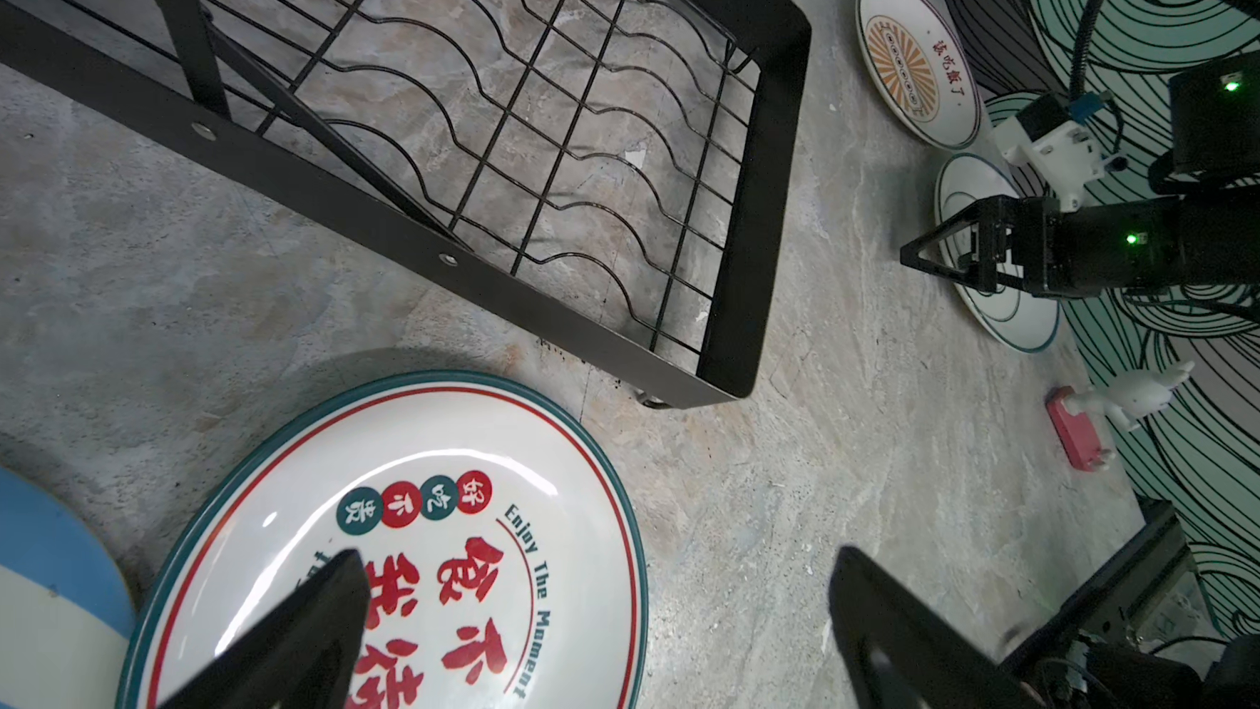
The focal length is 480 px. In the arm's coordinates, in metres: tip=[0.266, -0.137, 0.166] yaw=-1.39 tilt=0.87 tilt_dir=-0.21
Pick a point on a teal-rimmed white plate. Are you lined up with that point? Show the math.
Teal-rimmed white plate: pixel (444, 472)
Going straight down, the gripper lands at: (456, 509)
Error right in the picture: about -0.007 m
Error up in the picture: about 0.016 m
Picture right, in the arm's axes = (cos(yaw), sin(yaw)) = (cos(-1.39), sin(-1.39)) = (0.180, -0.984)
Picture up, in the arm's axes = (-sin(yaw), cos(yaw)) = (0.984, 0.180)
Move = error right * picture right + error up * picture up = -0.007 * (0.180, -0.984) + 0.016 * (0.984, 0.180) = (0.014, 0.010) m
Target = tip + move = (0.266, -0.137) + (0.014, 0.010) = (0.280, -0.127) m
Length of the move = sqrt(0.014^2 + 0.010^2) = 0.017 m
Lined up (within 0.02 m)? 0.017 < 0.02, so yes
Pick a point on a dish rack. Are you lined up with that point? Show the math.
Dish rack: pixel (473, 50)
Going straight down, the gripper lands at: (456, 509)
Error right in the picture: about -0.013 m (measured in the arm's xy plane; from this camera angle, the point appears right of the landing spot)
Error up in the picture: about 0.236 m
Picture right, in the arm's axes = (cos(yaw), sin(yaw)) = (cos(-1.39), sin(-1.39)) = (0.180, -0.984)
Picture up, in the arm's axes = (-sin(yaw), cos(yaw)) = (0.984, 0.180)
Move = error right * picture right + error up * picture up = -0.013 * (0.180, -0.984) + 0.236 * (0.984, 0.180) = (0.230, 0.055) m
Target = tip + move = (0.266, -0.137) + (0.230, 0.055) = (0.496, -0.082) m
Length of the move = sqrt(0.230^2 + 0.055^2) = 0.236 m
Lined up (within 0.02 m)? 0.236 >= 0.02, so no
